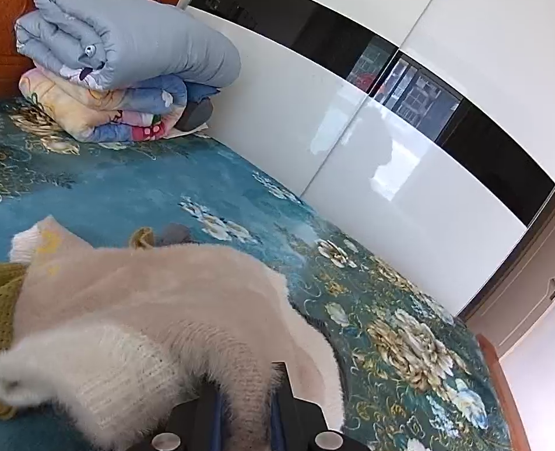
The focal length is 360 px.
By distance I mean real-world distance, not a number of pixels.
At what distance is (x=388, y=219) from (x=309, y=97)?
26.54 inches

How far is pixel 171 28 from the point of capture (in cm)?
87.1

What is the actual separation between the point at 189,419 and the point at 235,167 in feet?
4.41

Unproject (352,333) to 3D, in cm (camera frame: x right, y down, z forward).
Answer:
(18.2, 25.1, 81.1)

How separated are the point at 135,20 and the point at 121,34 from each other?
0.307ft

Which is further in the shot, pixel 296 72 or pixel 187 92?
pixel 296 72

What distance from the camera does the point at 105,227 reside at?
25.10 inches

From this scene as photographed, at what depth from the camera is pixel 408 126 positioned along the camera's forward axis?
151.3 cm

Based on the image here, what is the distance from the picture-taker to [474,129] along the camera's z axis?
145.5 centimetres

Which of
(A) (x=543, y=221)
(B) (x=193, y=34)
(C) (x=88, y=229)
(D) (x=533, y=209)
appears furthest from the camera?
(A) (x=543, y=221)

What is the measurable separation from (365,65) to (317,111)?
32.3cm

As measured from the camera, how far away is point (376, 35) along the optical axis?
1.45 metres

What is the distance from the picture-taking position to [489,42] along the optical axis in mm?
1284

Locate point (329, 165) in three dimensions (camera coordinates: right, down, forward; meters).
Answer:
(0.245, -0.281, 1.653)

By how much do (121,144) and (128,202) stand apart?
0.36 m

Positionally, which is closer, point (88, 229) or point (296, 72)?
point (88, 229)

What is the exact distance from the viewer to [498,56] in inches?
50.94

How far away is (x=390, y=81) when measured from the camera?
1509mm

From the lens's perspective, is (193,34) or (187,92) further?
(187,92)

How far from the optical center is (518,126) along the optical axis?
136.5cm

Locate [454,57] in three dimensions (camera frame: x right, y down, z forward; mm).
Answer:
(812, -791, 1367)

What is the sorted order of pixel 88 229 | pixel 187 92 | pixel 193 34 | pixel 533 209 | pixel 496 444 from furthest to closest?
1. pixel 533 209
2. pixel 187 92
3. pixel 193 34
4. pixel 496 444
5. pixel 88 229

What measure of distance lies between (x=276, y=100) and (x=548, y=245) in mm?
2640
